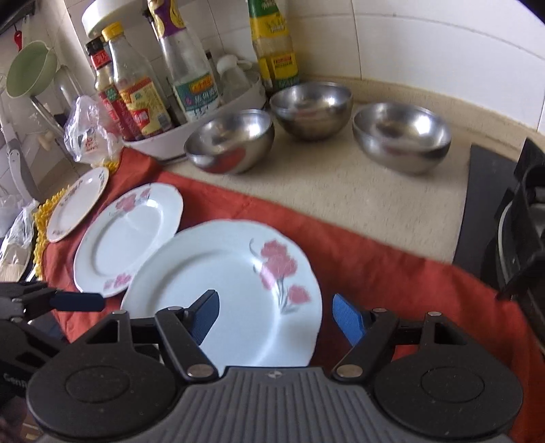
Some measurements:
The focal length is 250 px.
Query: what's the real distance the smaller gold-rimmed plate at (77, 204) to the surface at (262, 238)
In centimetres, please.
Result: 38.3cm.
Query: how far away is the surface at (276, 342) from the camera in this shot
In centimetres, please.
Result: 15.8cm.
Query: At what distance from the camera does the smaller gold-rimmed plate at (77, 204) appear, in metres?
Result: 0.356m.
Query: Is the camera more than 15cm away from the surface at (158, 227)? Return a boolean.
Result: True
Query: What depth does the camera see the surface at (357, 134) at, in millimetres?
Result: 235mm.
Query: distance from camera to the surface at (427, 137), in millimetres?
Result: 241mm.
